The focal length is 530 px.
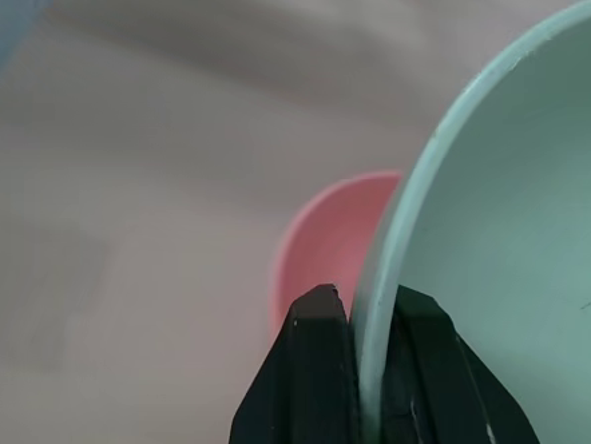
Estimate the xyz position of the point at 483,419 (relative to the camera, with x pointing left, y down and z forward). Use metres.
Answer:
(-0.022, 0.023, 0.060)

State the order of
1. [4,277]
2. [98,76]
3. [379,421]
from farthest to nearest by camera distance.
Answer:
[98,76] → [4,277] → [379,421]

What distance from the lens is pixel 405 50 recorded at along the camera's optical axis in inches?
14.40

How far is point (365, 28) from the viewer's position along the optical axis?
1.186 ft

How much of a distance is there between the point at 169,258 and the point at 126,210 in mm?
30

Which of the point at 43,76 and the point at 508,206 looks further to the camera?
the point at 43,76

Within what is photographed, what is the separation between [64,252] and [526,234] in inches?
6.97

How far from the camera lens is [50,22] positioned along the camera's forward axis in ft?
0.902

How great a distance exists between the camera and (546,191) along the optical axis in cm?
11.4

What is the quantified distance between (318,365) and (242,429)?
0.039 ft

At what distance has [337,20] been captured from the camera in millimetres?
356

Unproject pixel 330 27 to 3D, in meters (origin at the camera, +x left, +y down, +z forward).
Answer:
(-0.023, -0.127, 0.349)

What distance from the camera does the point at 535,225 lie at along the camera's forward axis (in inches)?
4.56

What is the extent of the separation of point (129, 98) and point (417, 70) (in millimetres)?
194

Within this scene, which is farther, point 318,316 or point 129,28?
point 129,28

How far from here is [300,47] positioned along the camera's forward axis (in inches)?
12.94

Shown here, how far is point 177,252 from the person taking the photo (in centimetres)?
23.1

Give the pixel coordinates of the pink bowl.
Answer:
(332, 252)
